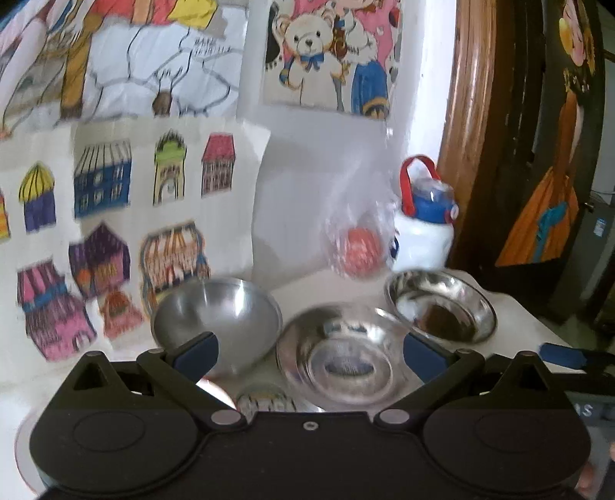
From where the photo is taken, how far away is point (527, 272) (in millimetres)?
843

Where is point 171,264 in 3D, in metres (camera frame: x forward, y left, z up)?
(0.273, 0.143, 0.001)

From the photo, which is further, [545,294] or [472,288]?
[545,294]

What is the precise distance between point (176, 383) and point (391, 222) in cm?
41.2

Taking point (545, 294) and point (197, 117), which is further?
point (545, 294)

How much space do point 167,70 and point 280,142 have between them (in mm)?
154

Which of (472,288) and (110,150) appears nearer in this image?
(110,150)

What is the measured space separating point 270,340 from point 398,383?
140 millimetres

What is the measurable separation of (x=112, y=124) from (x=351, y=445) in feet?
0.846

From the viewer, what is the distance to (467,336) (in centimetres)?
31.9

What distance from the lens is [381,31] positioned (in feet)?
1.033

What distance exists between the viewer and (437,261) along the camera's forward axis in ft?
1.407

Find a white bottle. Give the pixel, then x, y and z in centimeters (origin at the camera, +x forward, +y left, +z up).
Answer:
[423,235], at (40.9, -17.0, 4.6)

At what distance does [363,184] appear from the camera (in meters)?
0.425

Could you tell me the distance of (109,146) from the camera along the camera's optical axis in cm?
17.9

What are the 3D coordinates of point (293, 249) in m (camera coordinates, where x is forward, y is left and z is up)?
(0.397, 0.023, 0.022)

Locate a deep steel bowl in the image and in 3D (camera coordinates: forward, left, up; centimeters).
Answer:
(219,312), at (28.6, 9.4, -4.8)

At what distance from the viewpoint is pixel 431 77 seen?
414 mm

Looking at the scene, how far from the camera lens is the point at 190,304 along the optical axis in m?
0.273

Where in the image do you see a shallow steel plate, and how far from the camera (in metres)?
[338,358], 0.297 metres
